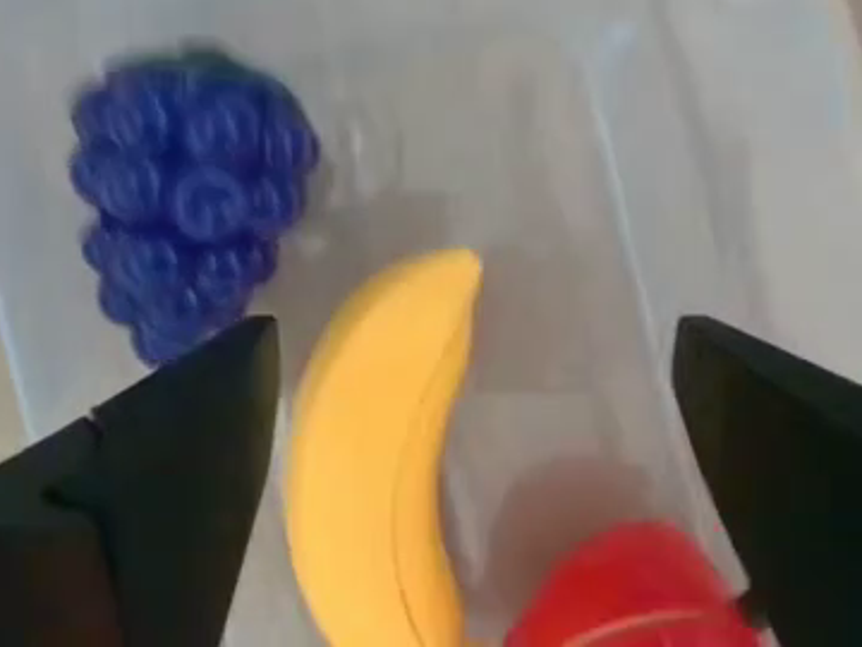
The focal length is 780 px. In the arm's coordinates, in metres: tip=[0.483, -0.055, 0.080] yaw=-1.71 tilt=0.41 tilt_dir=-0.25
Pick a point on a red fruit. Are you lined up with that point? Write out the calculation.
Red fruit: pixel (633, 595)
Where the gripper would land: (451, 331)
Error right in the image ≈ 0.034 m
Error up in the image ≈ -0.051 m
Image right, in the arm's axes = (cos(yaw), sin(yaw)) = (cos(-1.71), sin(-1.71)) = (-0.139, -0.990)
Image up, in the arm's axes = (-sin(yaw), cos(yaw)) = (0.990, -0.139)
Move = error right × image right + error up × image up = 0.034 × (-0.139, -0.990) + (-0.051) × (0.990, -0.139) = (-0.055, -0.027) m
Target = tip + move = (0.483, -0.055) + (-0.055, -0.027) = (0.428, -0.082) m
Distance to move = √((-0.055)² + (-0.027)²) = 0.061 m
Lined up (within 0.02 m)? 0.061 ≥ 0.02, so no
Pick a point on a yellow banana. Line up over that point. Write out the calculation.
Yellow banana: pixel (393, 348)
Where the gripper would land: (451, 331)
Error right in the image ≈ -0.012 m
Error up in the image ≈ -0.004 m
Image right, in the arm's axes = (cos(yaw), sin(yaw)) = (cos(-1.71), sin(-1.71)) = (-0.139, -0.990)
Image up, in the arm's axes = (-sin(yaw), cos(yaw)) = (0.990, -0.139)
Move = error right × image right + error up × image up = -0.012 × (-0.139, -0.990) + (-0.004) × (0.990, -0.139) = (-0.002, 0.012) m
Target = tip + move = (0.483, -0.055) + (-0.002, 0.012) = (0.481, -0.043) m
Distance to move = √((-0.002)² + 0.012²) = 0.012 m
Lined up before moving (within 0.02 m)? 0.012 < 0.02, so yes
